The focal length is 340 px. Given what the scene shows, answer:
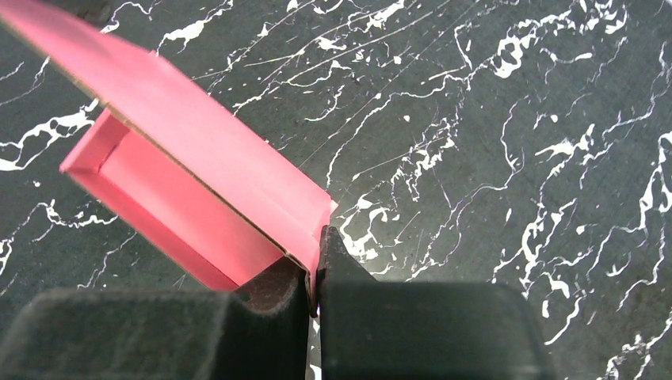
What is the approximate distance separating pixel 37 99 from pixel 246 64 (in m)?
0.133

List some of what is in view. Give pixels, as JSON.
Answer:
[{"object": "box", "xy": [190, 198]}]

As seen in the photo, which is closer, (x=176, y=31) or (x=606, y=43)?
(x=176, y=31)

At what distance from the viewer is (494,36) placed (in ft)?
0.934

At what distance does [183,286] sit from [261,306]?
16.2 cm

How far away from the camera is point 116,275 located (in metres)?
0.201

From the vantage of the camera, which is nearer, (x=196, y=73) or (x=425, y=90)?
(x=196, y=73)

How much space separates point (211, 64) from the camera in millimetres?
240

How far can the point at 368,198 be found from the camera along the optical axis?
0.236m

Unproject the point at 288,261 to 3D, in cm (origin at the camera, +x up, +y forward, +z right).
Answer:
(-2.0, 10.2, -1.4)

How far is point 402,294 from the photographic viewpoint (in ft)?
0.109

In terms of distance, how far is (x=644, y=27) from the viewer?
0.314 metres

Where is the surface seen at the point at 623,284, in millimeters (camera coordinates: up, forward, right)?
(-67, 251, 212)

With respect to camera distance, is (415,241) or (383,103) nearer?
(415,241)

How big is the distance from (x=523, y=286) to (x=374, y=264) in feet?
0.355

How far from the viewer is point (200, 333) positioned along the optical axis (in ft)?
0.109

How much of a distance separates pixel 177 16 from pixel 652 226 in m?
0.393

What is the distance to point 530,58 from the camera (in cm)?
28.5
